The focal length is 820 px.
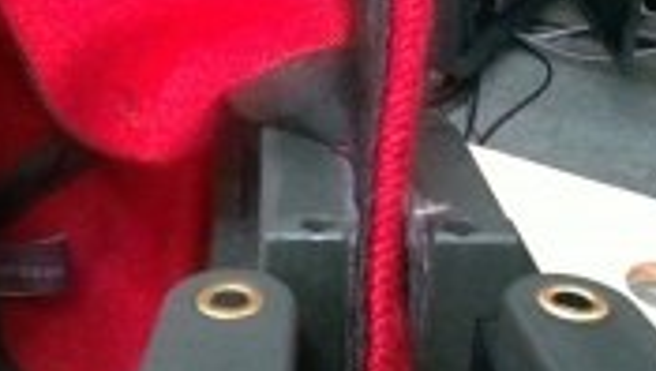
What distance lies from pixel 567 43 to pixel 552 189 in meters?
1.63

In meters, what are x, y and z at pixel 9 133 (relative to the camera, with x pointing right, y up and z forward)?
(-0.066, 0.011, 0.163)

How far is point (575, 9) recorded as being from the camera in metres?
2.24

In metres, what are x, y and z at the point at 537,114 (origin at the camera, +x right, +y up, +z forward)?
(0.473, 0.164, 1.884)

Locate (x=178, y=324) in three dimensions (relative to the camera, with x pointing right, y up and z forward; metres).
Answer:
(-0.013, -0.012, 0.069)

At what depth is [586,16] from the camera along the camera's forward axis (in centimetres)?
206.9

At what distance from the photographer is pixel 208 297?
73 millimetres

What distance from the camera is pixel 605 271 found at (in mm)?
538

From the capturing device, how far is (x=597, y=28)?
1976 mm

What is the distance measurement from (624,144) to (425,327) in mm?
1790

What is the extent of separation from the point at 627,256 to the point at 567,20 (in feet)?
5.85

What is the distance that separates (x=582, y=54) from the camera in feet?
6.86

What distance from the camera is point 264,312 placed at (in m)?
0.07

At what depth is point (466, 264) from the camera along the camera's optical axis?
0.265 feet

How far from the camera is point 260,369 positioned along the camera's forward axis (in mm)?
65
